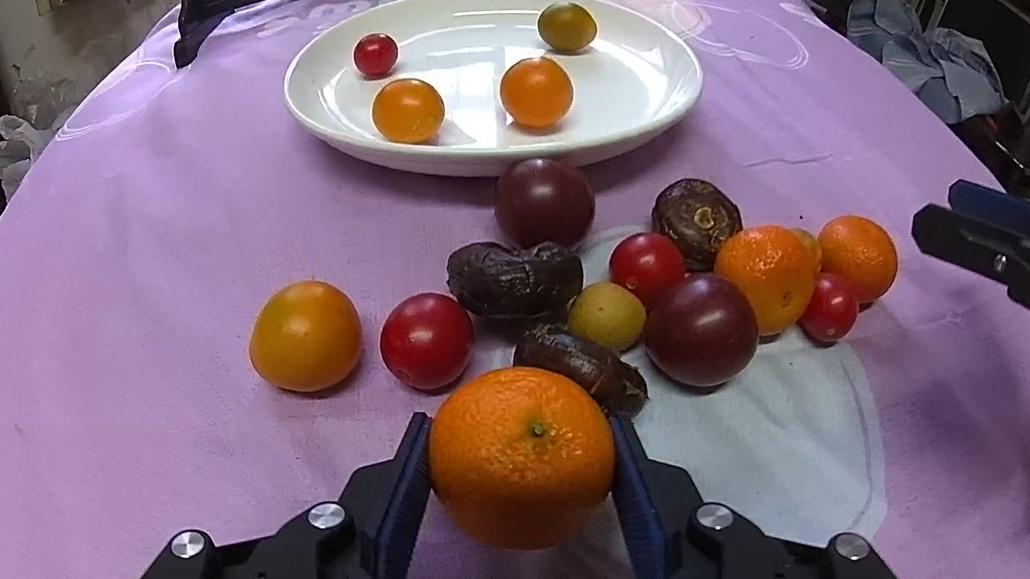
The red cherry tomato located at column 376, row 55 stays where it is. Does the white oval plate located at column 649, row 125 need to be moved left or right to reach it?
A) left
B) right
A) left
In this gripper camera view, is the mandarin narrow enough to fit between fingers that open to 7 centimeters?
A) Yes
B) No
A) Yes
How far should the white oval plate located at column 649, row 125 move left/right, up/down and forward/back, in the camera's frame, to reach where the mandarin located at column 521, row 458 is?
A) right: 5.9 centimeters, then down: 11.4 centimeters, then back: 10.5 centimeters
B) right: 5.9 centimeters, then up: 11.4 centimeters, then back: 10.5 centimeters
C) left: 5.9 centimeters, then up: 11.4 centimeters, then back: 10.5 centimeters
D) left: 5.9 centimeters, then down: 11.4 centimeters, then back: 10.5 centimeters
D) left: 5.9 centimeters, then down: 11.4 centimeters, then back: 10.5 centimeters
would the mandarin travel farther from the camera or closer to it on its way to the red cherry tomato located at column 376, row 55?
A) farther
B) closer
A) farther
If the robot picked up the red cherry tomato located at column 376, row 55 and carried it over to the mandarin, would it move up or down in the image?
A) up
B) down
B) down
